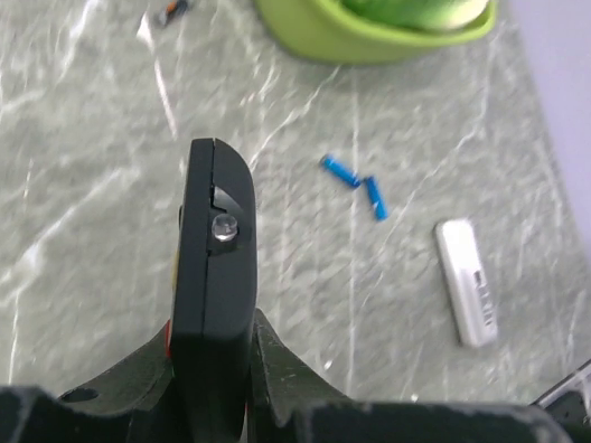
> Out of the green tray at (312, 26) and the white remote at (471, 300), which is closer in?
The green tray.
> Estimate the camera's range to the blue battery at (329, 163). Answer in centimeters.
Approximately 39.0 cm.
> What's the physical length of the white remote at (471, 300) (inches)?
Approximately 5.1 in.
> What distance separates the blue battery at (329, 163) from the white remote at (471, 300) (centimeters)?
Approximately 20.5 cm.
